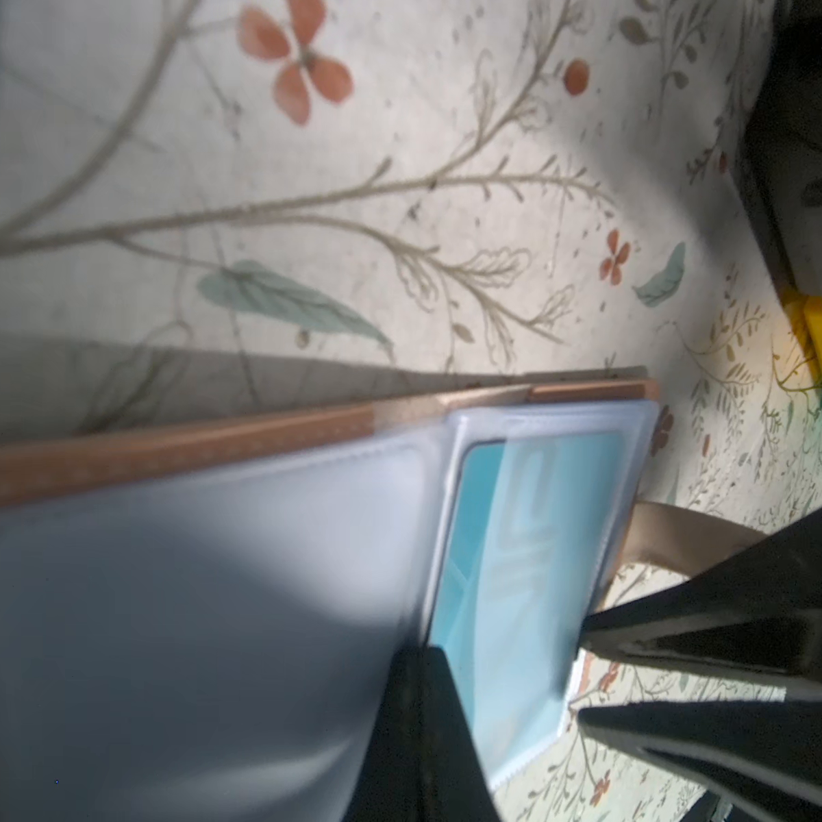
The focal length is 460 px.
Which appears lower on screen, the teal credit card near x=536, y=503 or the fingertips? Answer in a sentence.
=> The fingertips are lower in the photo.
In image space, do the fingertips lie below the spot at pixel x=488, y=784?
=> No.
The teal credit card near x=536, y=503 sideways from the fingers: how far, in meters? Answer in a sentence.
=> The TCP must translate sideways to align with the teal credit card near x=536, y=503, by 0.029 meters to the right.
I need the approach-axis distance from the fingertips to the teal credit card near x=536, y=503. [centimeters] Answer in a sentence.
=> The along-axis distance from the fingertips to the teal credit card near x=536, y=503 works out to 2.8 centimeters.
